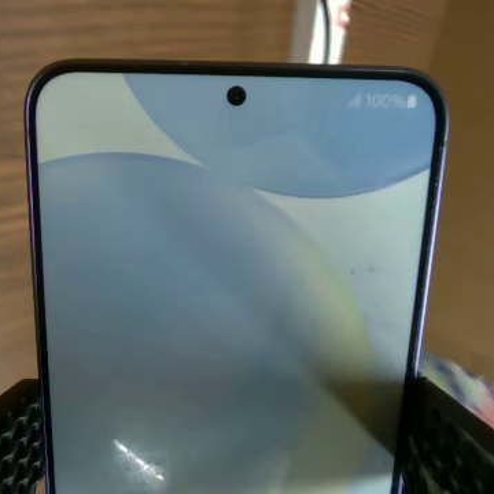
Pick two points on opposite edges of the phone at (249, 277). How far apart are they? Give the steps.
Physical span: about 7.2 cm
Opposite edges: (34, 277), (427, 277)
Span in the image = 427 - 34 = 393 px
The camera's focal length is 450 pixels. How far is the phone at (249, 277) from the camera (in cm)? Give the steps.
Depth = focal length * physical span / span in the image = 450 * 7.2 / 393 = 8.2 cm
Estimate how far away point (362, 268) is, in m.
0.081
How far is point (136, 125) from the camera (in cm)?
7.7
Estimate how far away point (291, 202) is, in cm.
8.0
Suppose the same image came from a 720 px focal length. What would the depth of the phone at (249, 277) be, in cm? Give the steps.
Depth = focal length * physical span / span in the image = 720 * 7.2 / 393 = 13.2 cm
